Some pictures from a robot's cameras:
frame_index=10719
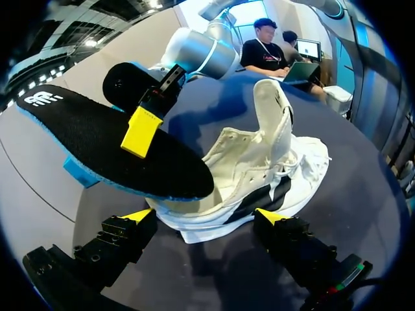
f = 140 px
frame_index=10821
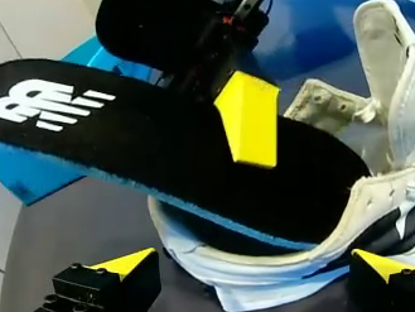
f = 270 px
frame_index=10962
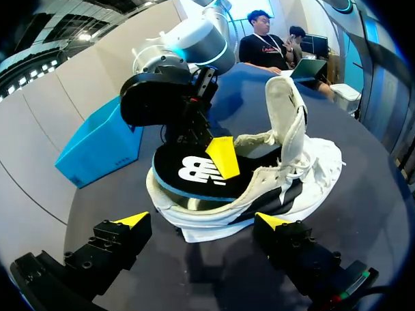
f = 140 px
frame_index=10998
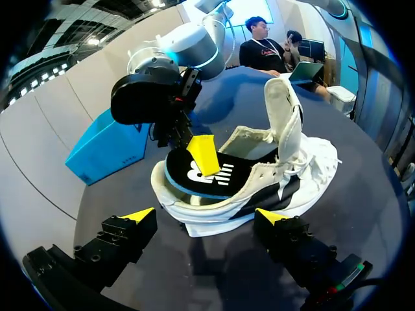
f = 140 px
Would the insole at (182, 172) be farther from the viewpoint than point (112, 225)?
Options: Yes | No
Yes
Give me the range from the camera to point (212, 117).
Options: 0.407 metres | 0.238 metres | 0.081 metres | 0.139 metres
0.407 metres
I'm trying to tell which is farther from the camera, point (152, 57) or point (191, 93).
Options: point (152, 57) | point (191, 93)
point (152, 57)
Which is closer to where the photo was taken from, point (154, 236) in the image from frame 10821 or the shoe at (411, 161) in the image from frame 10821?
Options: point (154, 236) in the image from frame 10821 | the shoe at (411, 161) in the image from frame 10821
the shoe at (411, 161) in the image from frame 10821
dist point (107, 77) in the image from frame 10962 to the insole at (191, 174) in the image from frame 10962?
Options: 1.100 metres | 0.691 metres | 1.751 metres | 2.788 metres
2.788 metres
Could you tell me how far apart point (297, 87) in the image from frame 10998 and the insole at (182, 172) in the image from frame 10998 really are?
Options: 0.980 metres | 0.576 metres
0.576 metres
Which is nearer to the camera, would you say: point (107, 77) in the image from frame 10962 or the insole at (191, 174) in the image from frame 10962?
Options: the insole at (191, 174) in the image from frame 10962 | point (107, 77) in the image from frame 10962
the insole at (191, 174) in the image from frame 10962
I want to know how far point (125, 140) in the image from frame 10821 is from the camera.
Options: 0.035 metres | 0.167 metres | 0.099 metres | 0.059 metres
0.099 metres
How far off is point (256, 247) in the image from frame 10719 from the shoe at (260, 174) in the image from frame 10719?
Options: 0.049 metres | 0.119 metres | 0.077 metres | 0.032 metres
0.119 metres
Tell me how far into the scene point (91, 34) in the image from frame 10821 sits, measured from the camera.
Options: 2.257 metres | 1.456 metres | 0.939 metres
2.257 metres
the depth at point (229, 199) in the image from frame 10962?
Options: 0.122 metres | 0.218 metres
0.122 metres
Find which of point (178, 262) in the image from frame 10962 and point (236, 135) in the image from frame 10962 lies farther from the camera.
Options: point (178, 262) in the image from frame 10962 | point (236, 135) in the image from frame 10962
point (236, 135) in the image from frame 10962
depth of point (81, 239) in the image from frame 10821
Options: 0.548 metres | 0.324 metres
0.324 metres
